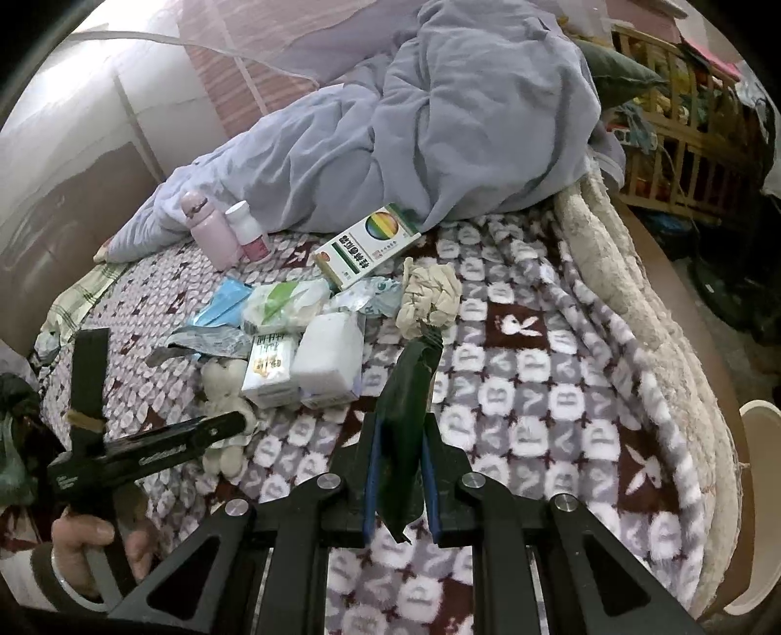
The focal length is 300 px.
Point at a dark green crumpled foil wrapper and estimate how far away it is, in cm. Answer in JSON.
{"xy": [405, 415], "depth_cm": 10.4}
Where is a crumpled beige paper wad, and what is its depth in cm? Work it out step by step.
Location: (430, 293)
Endpoints: (401, 297), (459, 305)
Span in the image = sqrt((459 - 401)^2 + (305 - 297)^2) = 59 px
Physical span ≈ 4.8 cm
Depth = focal length * physical span / span in the image = 300 * 4.8 / 59 = 24.4 cm
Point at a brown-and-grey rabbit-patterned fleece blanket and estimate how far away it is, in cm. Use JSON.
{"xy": [562, 415], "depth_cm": 16.9}
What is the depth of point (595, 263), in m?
0.200
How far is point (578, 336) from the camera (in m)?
0.204
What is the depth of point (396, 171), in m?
0.293
